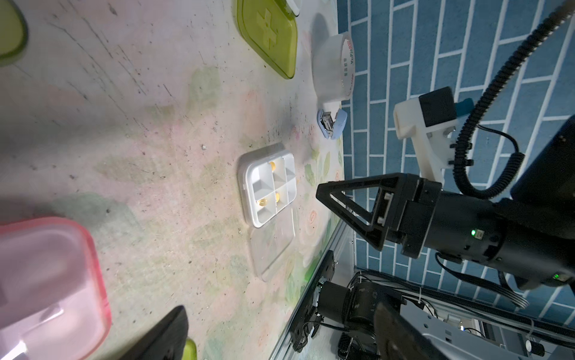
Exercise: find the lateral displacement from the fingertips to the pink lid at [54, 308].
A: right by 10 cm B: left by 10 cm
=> B: left by 10 cm
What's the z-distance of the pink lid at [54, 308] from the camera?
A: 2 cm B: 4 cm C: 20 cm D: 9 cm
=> D: 9 cm
